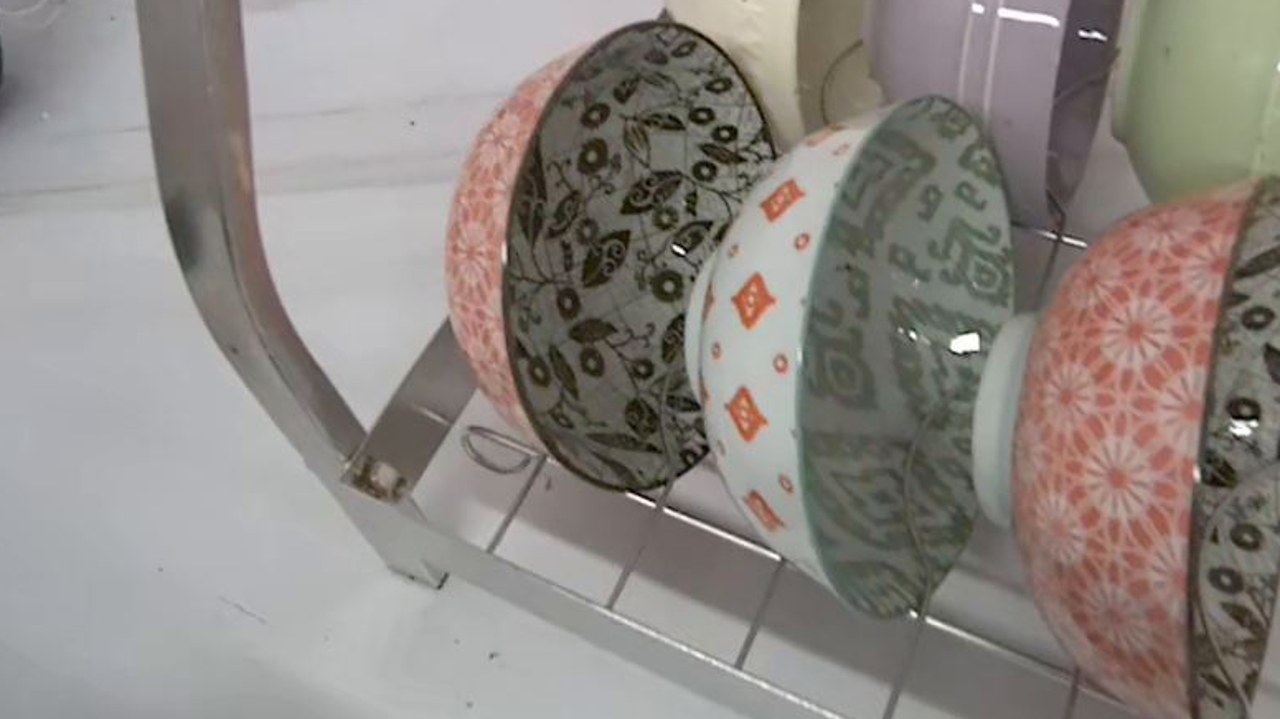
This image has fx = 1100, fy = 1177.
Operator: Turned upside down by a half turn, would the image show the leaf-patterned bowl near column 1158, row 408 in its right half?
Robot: no
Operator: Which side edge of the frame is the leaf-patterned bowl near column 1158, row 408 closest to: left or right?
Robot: right
